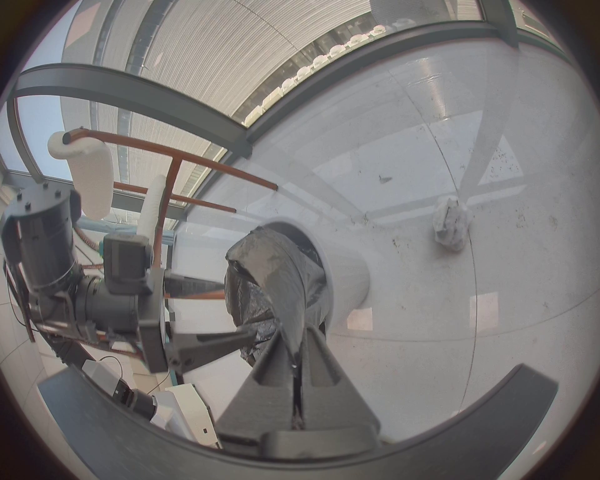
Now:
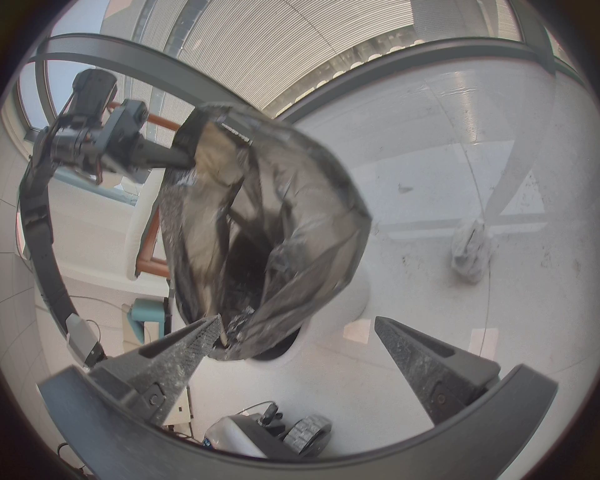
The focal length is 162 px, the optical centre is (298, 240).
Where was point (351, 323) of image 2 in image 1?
[355, 310]
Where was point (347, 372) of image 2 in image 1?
[363, 352]
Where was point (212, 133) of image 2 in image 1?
moved
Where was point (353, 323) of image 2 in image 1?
[357, 309]
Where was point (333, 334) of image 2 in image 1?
[344, 321]
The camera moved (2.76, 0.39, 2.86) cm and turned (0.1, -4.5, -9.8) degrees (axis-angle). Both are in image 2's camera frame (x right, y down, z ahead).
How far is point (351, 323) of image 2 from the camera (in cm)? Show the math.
Match in image 1: (355, 310)
Lens distortion: too large to triangulate
Depth by eye ≈ 34.7 cm
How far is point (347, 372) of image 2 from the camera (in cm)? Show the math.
Match in image 1: (363, 352)
Lens distortion: too large to triangulate
Depth by eye ≈ 31.2 cm
